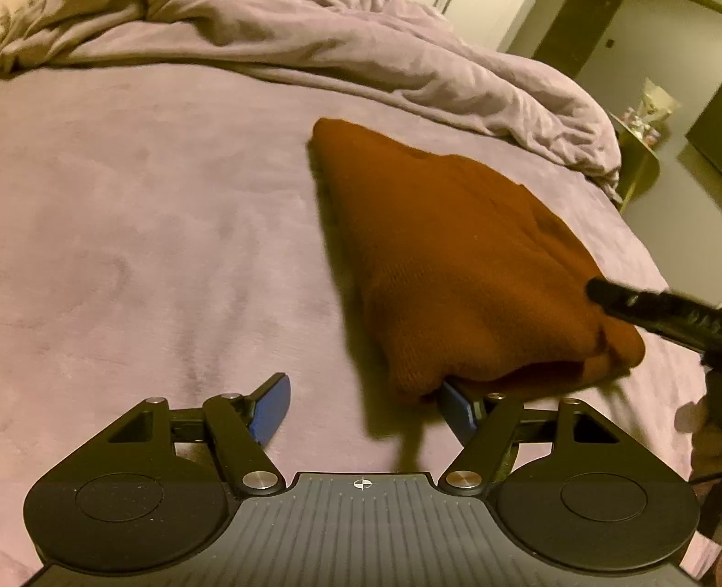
depth order the spot at pixel x=605, y=116 vs the small side table - farther ... The small side table
rumpled purple duvet in view ... 1
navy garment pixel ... Not visible
the rust-orange knitted garment near x=457, y=267 z-depth ... 6.6 inches
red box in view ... 0
the bed near x=129, y=221 distance from lens ... 7.5 inches
